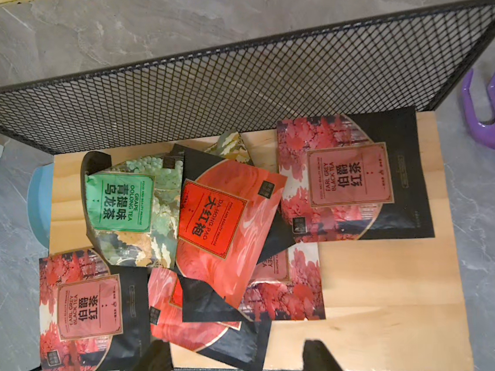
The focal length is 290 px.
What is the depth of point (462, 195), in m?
0.333
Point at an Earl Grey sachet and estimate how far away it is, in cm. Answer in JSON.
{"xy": [89, 310], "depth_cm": 21.4}
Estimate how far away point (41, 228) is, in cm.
41.8
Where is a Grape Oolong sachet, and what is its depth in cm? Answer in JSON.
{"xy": [122, 202], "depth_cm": 20.5}
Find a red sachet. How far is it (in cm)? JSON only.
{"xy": [193, 333], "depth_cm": 19.8}
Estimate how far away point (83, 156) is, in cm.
23.5
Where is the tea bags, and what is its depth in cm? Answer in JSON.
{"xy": [348, 179], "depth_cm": 19.7}
